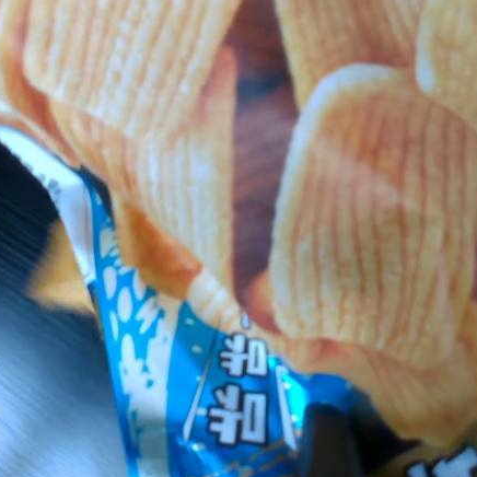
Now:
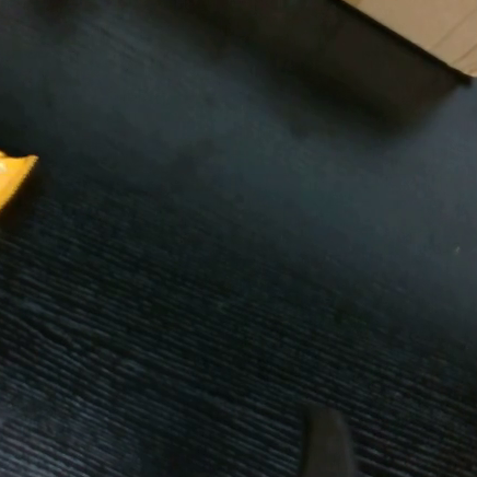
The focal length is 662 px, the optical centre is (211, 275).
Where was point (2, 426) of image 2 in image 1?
out of view
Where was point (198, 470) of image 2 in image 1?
out of view
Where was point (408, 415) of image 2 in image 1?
out of view
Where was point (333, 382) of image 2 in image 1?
out of view
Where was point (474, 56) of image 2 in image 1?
out of view
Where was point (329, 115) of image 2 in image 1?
out of view
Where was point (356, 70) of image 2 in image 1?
out of view
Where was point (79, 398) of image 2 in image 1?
out of view
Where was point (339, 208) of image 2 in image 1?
out of view
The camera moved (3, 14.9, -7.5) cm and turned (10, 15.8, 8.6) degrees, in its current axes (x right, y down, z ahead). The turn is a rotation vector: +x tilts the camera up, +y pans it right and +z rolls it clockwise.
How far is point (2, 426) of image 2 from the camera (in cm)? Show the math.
In image 1: out of view, so can't triangulate
Depth ≈ 41.9 cm
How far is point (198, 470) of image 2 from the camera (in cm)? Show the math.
In image 1: out of view, so can't triangulate
Depth ≈ 43.9 cm
